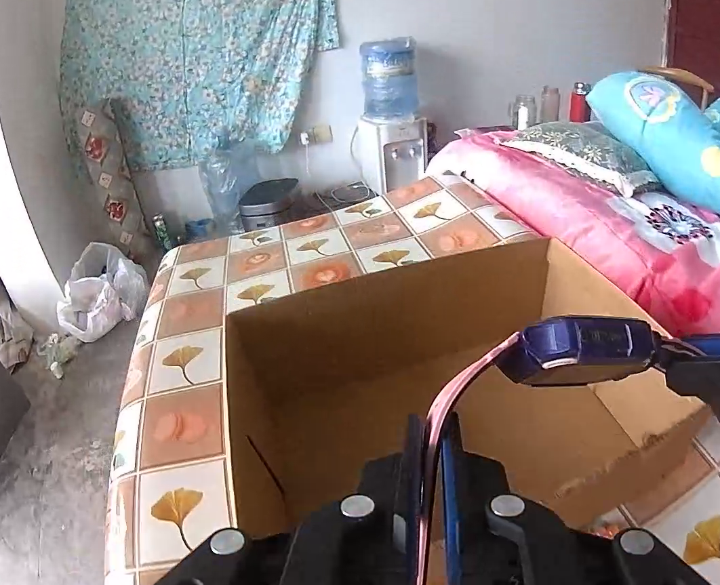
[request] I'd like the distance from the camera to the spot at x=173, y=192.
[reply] Looks like 1.899m.
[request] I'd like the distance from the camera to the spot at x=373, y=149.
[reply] Looks like 1.911m.
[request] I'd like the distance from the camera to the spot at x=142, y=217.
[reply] Looks like 1.786m.
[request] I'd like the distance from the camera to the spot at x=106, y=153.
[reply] Looks like 1.508m.
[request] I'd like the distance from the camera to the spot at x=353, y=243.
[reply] Looks like 0.639m.
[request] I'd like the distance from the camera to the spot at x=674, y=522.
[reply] Looks like 0.213m.
